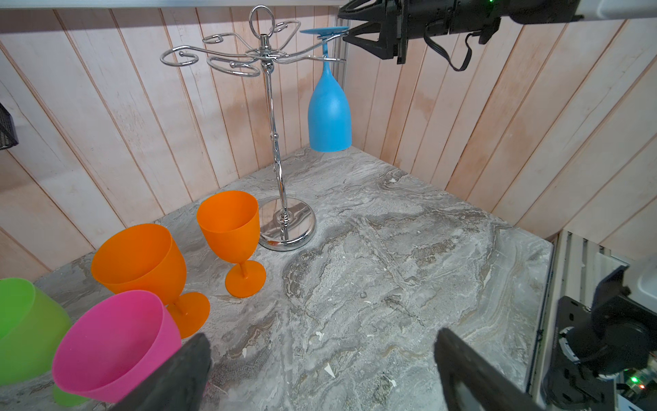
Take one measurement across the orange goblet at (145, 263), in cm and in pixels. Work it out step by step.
Actual size ≈ 18.3 cm
Opposite edges: (108, 239), (209, 306)
Size in pixels = √((209 - 108)² + (306 - 239)²) = 121 px
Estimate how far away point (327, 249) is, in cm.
49.7
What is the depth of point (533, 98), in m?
0.515
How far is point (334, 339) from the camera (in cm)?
37.3
